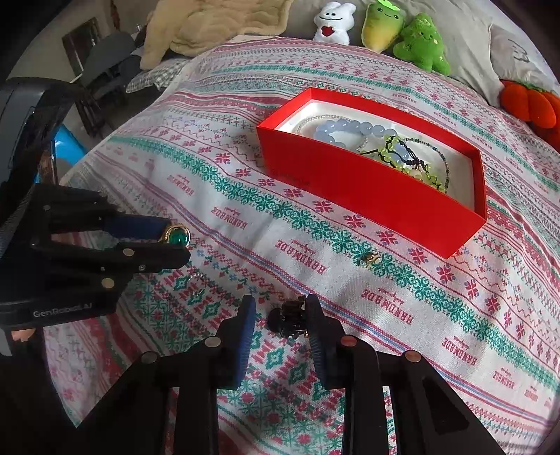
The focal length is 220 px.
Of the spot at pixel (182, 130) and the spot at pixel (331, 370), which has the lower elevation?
The spot at pixel (182, 130)
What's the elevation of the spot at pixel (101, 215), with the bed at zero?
~62 millimeters
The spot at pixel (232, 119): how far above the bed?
~21 millimeters
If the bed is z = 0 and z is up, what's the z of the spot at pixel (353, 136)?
~35 millimeters
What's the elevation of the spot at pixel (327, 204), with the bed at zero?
~0 millimeters
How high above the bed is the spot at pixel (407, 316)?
~0 millimeters
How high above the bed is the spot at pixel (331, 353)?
~50 millimeters
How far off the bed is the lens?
~136 millimeters
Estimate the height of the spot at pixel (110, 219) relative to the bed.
~58 millimeters
